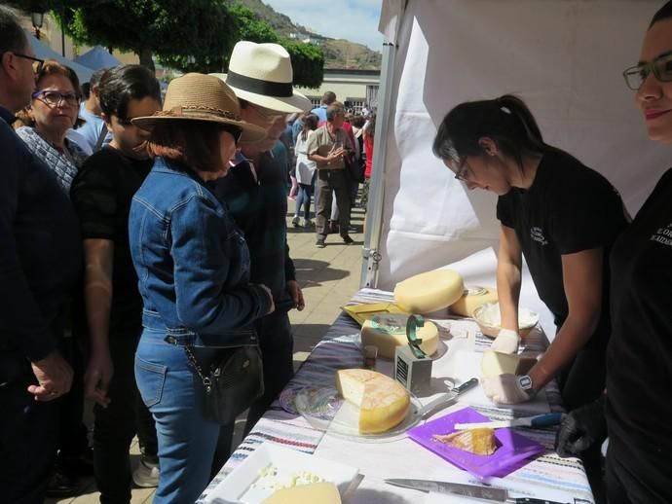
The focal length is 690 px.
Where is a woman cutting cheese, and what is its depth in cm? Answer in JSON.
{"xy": [544, 234], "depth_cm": 183.2}
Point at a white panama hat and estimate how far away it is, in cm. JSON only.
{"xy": [264, 77], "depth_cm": 216.0}
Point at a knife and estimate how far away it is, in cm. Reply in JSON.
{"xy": [515, 422], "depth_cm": 164.9}
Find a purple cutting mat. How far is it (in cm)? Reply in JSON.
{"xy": [472, 461], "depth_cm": 151.7}
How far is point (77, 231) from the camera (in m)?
1.858
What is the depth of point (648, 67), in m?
1.479
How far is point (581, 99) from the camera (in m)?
2.583
